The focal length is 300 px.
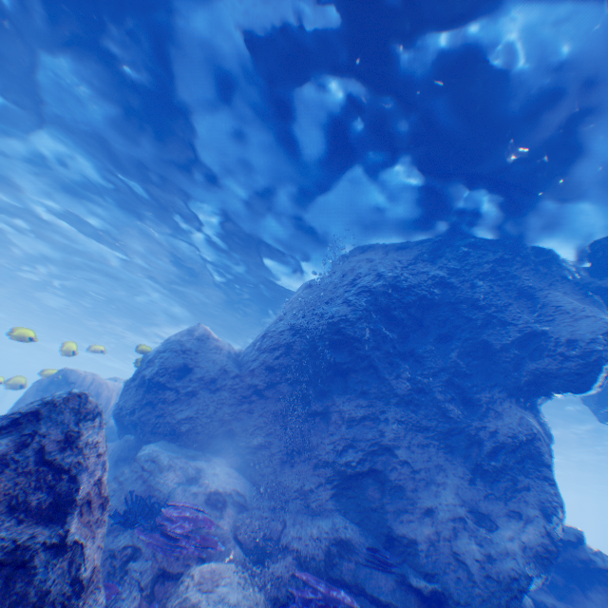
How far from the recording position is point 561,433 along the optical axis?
25.5 metres

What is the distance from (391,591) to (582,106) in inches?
419

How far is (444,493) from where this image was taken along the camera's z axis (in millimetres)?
7086

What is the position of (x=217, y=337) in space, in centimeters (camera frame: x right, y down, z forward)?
(-292, 113, 1022)

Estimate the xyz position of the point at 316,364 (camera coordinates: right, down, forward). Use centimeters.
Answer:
(38, 178, 895)

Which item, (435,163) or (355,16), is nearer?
(355,16)

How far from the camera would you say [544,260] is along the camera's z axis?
31.6 feet

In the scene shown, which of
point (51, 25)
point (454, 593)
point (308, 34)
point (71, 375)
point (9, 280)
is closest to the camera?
point (454, 593)

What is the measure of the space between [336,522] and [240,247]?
409 inches

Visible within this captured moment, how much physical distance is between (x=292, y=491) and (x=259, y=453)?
4.22 ft

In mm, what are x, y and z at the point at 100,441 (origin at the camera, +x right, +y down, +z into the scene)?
(-3016, 2032, 4500)

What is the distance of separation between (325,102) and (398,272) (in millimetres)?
5122

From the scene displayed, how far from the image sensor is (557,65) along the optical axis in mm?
5945

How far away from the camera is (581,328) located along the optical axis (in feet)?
25.6

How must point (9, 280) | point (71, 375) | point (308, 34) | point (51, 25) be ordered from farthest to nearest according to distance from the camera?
point (9, 280), point (71, 375), point (51, 25), point (308, 34)

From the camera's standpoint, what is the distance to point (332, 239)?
1158cm

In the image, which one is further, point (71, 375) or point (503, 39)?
point (71, 375)

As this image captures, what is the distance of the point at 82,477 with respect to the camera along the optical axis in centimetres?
404

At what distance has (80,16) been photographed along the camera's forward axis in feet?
23.1

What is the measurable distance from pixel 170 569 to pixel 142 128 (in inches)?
435

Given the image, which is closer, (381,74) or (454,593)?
(454,593)

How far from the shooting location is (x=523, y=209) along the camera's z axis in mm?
8742

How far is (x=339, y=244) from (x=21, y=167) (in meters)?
12.9
